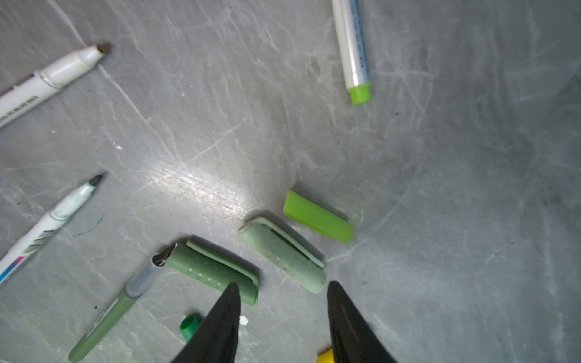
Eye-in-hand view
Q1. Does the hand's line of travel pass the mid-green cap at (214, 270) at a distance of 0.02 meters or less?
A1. No

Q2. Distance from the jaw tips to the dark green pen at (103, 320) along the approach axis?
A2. About 0.016 meters

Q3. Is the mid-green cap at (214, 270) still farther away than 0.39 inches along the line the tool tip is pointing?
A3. Yes

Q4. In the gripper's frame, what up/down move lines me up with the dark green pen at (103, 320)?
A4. Down by 0.050 meters

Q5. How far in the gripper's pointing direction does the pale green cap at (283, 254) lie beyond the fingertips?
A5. About 0.025 meters

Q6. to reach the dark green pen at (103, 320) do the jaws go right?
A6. No

